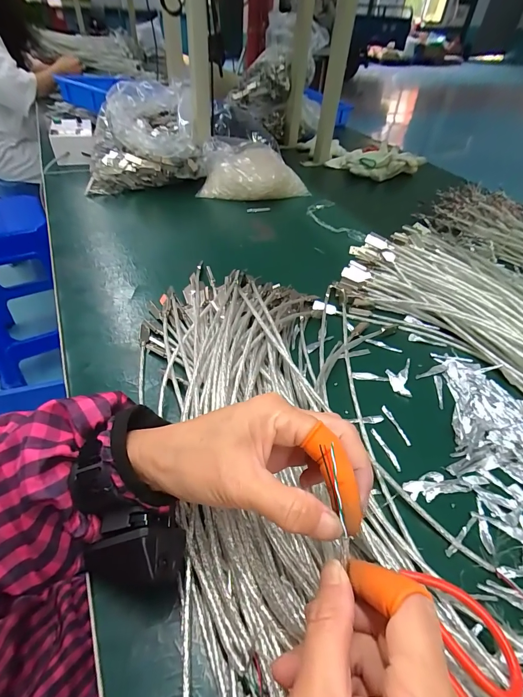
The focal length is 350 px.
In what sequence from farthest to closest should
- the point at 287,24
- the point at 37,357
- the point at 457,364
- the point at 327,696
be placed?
the point at 37,357
the point at 287,24
the point at 457,364
the point at 327,696

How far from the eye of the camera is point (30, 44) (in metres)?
1.61

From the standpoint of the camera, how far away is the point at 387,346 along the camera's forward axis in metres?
0.44

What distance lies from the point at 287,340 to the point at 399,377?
0.452 ft

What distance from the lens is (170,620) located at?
0.23m

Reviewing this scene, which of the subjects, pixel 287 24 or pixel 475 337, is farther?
pixel 287 24

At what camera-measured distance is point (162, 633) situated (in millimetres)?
230

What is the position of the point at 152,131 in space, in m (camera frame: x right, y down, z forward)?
(-0.217, -0.431, 0.695)

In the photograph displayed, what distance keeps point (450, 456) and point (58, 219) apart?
707 mm

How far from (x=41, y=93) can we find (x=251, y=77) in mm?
953

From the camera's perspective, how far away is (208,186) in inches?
28.74

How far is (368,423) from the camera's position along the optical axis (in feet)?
1.17

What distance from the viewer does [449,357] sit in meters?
0.42

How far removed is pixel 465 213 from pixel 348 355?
1.583 ft

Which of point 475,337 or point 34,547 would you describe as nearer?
point 34,547

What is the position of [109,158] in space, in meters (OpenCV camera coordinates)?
(-0.305, -0.381, 0.701)

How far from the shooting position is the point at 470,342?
0.44m

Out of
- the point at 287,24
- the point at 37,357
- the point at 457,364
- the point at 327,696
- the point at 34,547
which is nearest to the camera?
the point at 327,696

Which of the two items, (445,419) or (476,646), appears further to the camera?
(445,419)

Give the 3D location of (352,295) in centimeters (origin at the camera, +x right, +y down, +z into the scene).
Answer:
(13.0, -7.5, 49.6)

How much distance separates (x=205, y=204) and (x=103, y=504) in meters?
0.67

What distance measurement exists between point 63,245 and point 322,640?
0.61m

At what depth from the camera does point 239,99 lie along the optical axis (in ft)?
3.26
